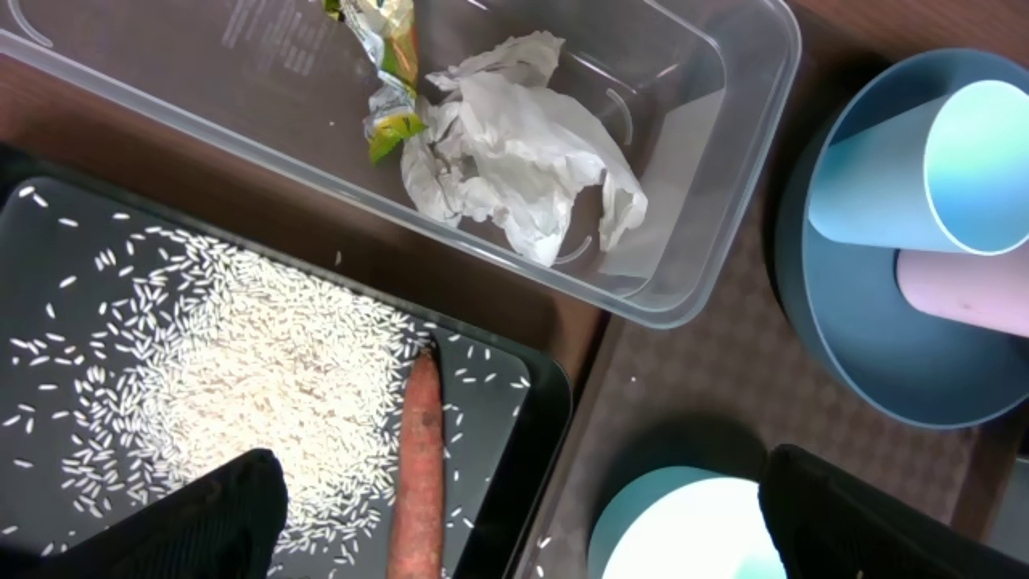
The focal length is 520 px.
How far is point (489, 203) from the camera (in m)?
0.224
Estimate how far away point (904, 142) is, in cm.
24.2
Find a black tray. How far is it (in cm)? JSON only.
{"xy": [508, 447], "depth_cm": 27.6}
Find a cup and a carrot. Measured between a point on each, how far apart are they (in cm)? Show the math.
Cup: at (920, 184), depth ≈ 23.0 cm
Carrot: at (415, 541), depth ≈ 24.4 cm
Gap in the image plane ≈ 28.1 cm
Depth gap = 24.4 - 23.0 = 1.4 cm
Distance = √(gap in the image plane² + depth gap²) = √(28.1² + 1.4²) = 28.1 cm
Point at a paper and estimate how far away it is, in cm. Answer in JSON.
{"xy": [516, 147], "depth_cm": 21.4}
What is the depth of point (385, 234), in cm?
25.9
